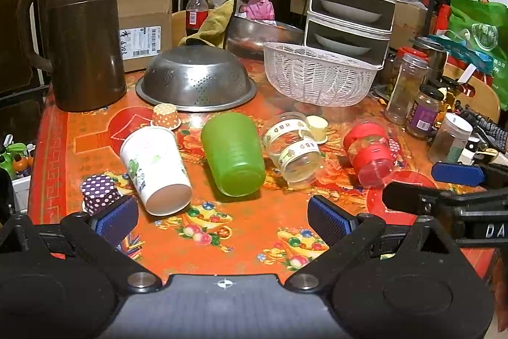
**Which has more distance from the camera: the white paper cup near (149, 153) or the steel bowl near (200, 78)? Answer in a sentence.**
Of the steel bowl near (200, 78) and the white paper cup near (149, 153), the more distant from the viewpoint is the steel bowl.

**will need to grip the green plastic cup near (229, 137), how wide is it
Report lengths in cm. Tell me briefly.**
The green plastic cup near (229, 137) is roughly 6.3 centimeters across.

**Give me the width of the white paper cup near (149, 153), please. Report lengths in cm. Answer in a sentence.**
For the white paper cup near (149, 153), the width is 5.8 centimeters.

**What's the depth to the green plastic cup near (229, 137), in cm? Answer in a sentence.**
In camera coordinates, the green plastic cup near (229, 137) has a depth of 31.8 centimeters.

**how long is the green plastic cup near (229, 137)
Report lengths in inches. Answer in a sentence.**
The longest side of the green plastic cup near (229, 137) is approximately 4.0 inches.

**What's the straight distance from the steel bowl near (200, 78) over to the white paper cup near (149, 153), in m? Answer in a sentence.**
Measured point to point, the steel bowl near (200, 78) and the white paper cup near (149, 153) are 0.255 meters apart.

